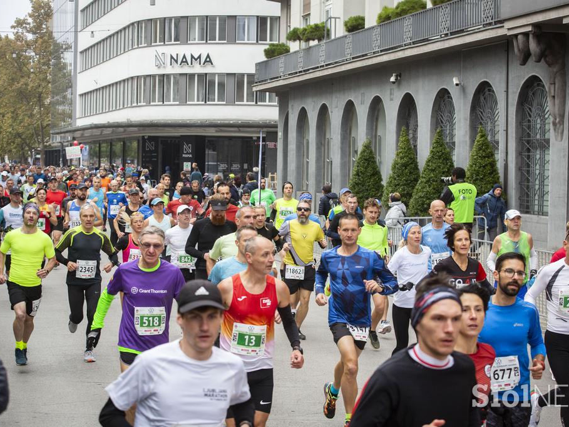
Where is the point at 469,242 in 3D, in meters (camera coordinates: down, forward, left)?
(0.26, 8.76, -1.64)

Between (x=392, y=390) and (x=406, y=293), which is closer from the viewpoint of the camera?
(x=392, y=390)

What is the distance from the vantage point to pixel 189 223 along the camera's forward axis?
13869 millimetres

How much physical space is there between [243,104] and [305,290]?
45185 mm

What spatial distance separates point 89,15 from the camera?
76.5 meters

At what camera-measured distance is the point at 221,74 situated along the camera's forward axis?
190ft

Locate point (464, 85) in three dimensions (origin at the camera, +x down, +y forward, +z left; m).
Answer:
(-3.38, 25.98, -4.74)

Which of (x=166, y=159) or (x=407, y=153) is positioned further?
(x=166, y=159)

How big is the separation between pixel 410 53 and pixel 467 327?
2193cm

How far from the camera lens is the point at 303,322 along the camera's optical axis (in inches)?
574

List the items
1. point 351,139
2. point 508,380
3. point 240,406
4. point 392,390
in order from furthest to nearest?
point 351,139, point 508,380, point 240,406, point 392,390

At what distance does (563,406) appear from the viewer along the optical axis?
24.8 feet

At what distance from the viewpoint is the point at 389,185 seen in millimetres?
28650

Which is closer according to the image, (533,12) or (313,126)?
(533,12)

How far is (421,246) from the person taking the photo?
11465mm

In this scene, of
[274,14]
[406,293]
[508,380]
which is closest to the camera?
[508,380]

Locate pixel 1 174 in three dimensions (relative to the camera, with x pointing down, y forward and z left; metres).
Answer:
(-1.28, 32.94, 9.43)

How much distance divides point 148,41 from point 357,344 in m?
54.4

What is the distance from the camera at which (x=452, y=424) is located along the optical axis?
4.14 metres

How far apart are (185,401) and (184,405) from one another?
0.02 metres

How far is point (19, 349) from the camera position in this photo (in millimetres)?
11178

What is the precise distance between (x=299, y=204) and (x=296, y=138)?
89.8ft

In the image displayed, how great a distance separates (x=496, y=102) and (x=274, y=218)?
6947 millimetres
